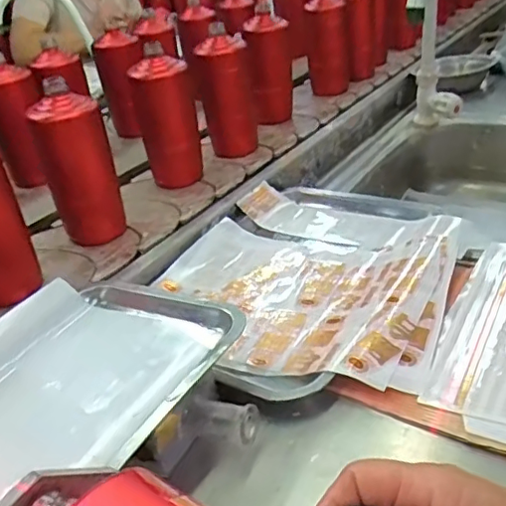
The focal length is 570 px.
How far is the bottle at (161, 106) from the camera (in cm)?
81.5
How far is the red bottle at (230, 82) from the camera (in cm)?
87.9
